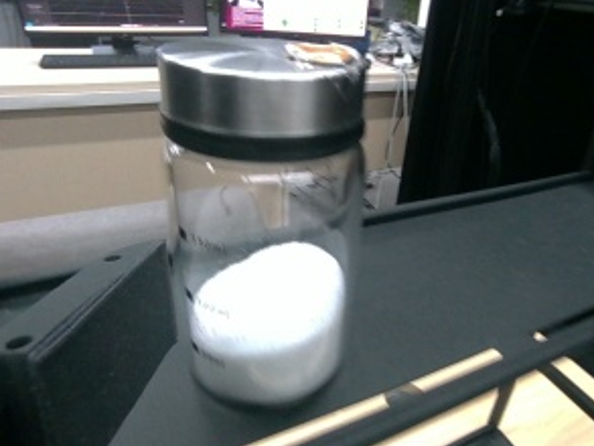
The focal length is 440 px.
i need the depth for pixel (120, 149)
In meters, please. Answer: Around 1.50m.
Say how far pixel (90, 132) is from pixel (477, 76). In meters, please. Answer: About 1.19m apart.
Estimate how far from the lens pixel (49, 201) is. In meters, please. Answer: Depth: 1.51m.
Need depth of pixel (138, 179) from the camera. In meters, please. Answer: It's about 1.57m away.
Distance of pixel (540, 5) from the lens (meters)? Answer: I'd estimate 1.16m.
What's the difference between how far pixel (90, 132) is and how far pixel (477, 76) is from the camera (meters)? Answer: 0.23m farther.
